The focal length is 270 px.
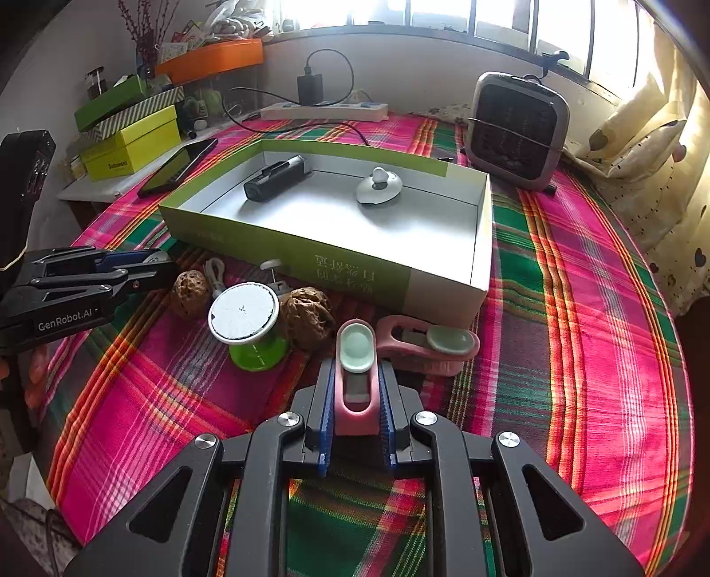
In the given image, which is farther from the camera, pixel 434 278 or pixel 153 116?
pixel 153 116

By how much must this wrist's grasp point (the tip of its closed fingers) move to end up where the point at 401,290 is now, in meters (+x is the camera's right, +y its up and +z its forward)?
(0.023, 0.040, 0.006)

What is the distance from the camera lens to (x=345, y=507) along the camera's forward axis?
87mm

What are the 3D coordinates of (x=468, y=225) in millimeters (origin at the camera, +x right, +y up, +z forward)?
(94, 59, 202)

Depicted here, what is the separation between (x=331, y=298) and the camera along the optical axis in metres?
0.158

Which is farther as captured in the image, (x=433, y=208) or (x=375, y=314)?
(x=433, y=208)

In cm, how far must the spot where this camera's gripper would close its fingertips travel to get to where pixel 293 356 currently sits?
3.2

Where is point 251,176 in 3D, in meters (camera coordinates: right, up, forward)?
(-0.110, 0.132, 0.263)

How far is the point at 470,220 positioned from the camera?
206 millimetres

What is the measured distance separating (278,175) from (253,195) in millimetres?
29

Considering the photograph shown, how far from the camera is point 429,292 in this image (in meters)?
0.129

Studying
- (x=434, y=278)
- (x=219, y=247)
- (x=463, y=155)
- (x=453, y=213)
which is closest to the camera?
(x=434, y=278)

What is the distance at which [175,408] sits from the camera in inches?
4.41

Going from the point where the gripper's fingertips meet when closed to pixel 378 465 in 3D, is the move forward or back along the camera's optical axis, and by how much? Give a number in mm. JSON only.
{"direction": "back", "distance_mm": 29}

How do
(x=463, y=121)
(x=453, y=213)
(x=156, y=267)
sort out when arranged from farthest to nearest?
(x=463, y=121)
(x=453, y=213)
(x=156, y=267)

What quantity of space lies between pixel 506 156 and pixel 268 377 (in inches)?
12.56

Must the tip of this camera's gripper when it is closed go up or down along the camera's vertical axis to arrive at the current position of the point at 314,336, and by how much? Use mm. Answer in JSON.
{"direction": "up", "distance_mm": 20}

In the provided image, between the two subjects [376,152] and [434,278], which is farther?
[376,152]

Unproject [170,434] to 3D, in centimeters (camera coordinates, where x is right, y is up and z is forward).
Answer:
(-9.1, -6.8, 10.2)

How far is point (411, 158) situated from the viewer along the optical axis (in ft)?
0.709

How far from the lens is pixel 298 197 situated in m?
0.228

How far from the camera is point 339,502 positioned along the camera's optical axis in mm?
89

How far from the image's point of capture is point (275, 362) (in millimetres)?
129

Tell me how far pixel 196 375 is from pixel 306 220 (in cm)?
13.8

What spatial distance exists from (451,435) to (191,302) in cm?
14.1

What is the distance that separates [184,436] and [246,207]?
0.189 meters
